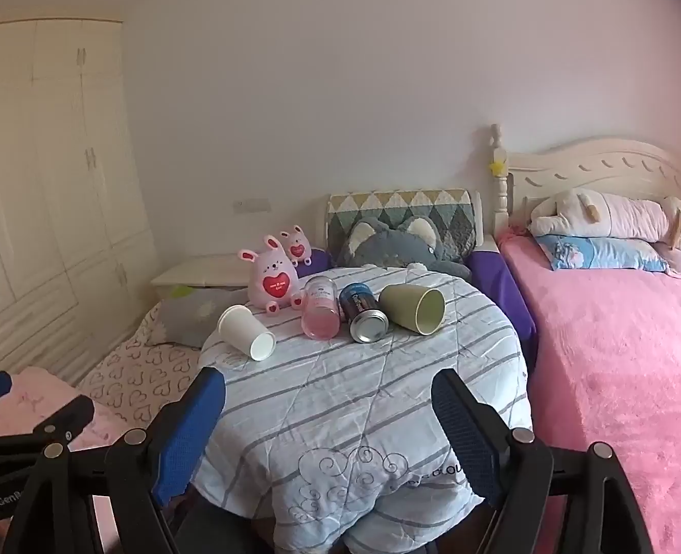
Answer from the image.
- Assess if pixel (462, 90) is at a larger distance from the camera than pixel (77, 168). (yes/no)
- no
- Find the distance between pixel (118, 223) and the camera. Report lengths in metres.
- around 1.75 m
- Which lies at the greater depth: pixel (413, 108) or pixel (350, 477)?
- pixel (413, 108)
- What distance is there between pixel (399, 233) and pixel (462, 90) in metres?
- around 0.75 m
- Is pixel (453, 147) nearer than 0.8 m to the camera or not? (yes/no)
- no
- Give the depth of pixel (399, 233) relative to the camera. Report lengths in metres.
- around 1.23 m
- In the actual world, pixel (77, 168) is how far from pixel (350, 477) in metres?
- around 2.18 m
